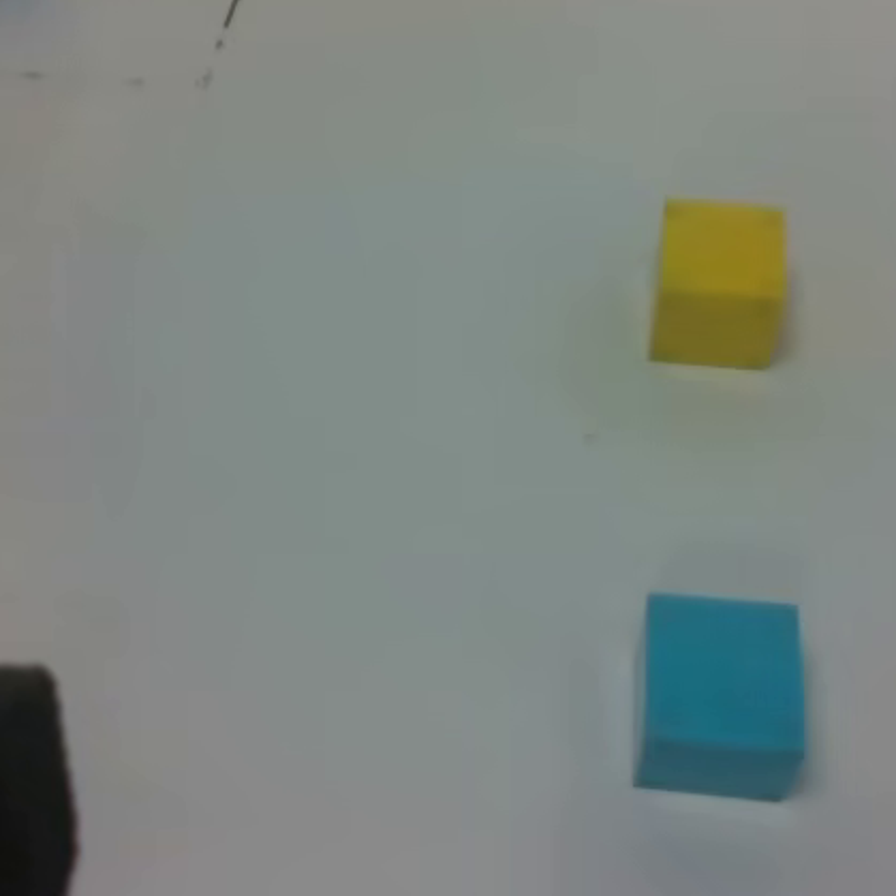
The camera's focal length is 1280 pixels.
breadth of the yellow cube at x=721, y=274:
40 mm
foreground pick, the yellow cube at x=721, y=274 vs the blue block at x=721, y=672:
the blue block
gripper opening for the blue block at x=721, y=672:
40 mm
